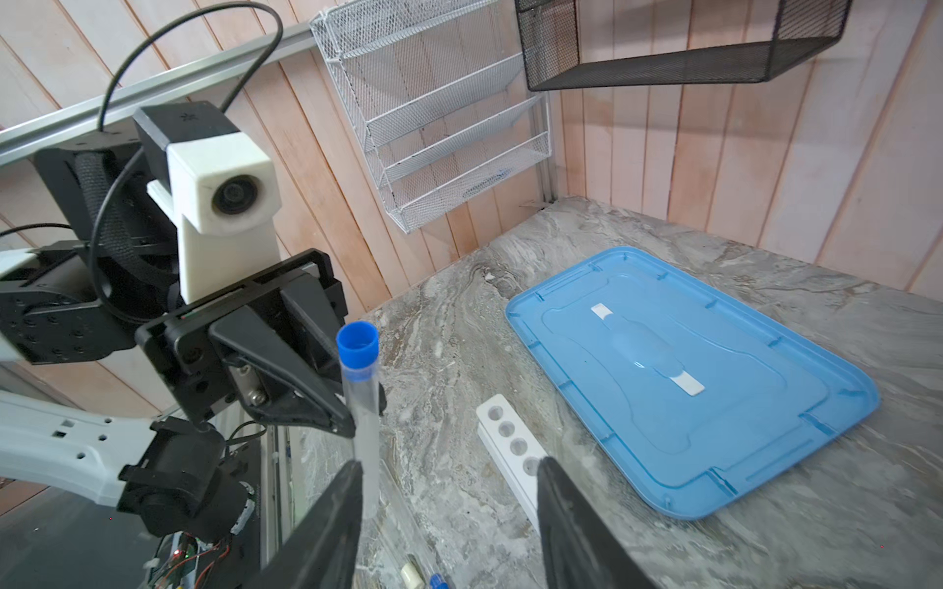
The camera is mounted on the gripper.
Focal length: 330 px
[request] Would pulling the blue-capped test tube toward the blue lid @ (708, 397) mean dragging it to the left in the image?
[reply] no
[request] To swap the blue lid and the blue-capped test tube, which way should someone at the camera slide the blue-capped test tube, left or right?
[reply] right
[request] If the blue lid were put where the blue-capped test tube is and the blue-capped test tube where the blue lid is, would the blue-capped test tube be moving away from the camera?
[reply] yes
